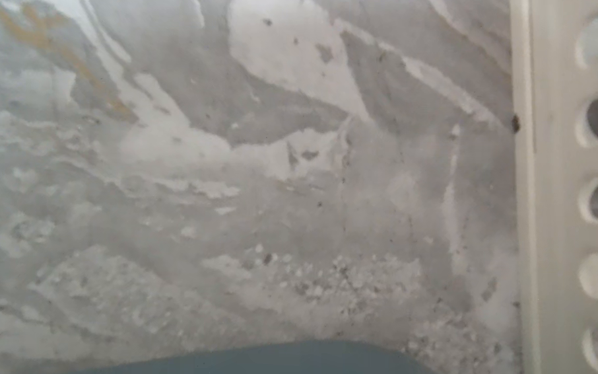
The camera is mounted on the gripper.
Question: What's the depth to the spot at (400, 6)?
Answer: 100 mm.

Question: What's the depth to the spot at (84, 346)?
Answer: 99 mm.

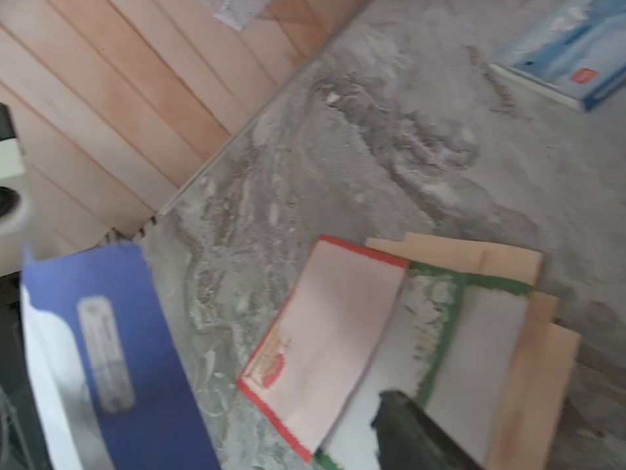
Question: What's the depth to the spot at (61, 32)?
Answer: 557 mm.

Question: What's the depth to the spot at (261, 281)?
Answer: 527 mm.

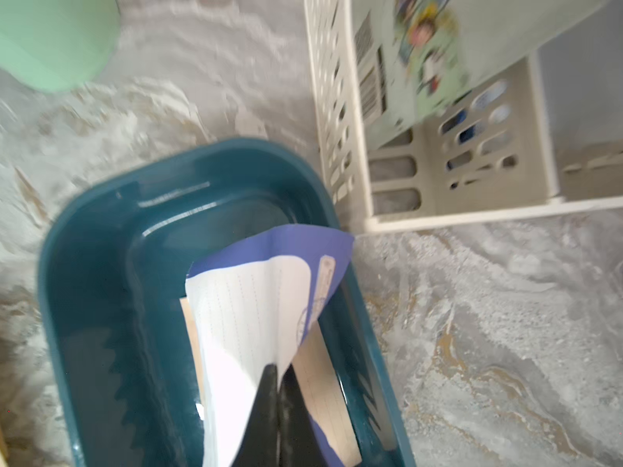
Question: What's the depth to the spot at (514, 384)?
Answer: 220 mm.

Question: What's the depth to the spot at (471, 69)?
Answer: 113 mm.

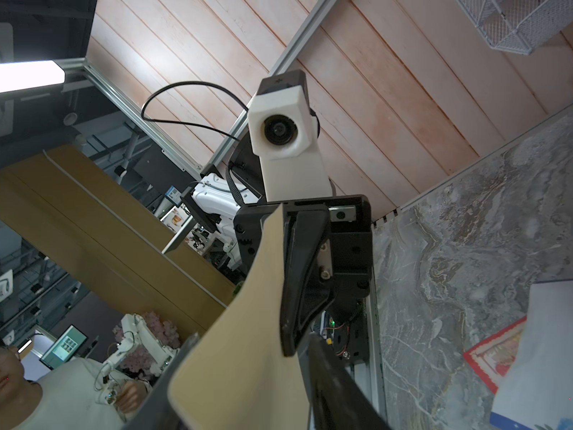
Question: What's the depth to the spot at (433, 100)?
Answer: 568 mm.

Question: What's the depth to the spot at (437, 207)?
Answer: 528 mm.

